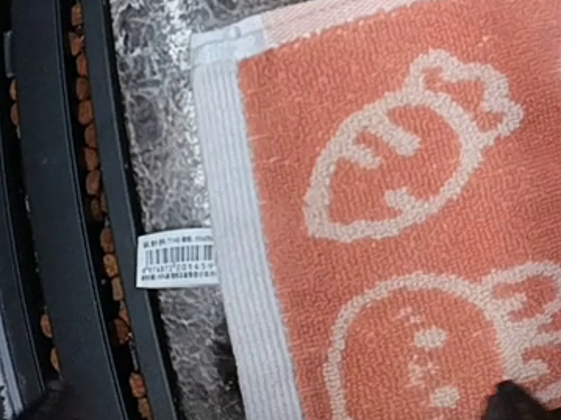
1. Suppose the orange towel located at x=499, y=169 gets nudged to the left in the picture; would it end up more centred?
yes
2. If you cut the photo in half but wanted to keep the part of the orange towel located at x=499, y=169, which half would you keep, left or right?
right
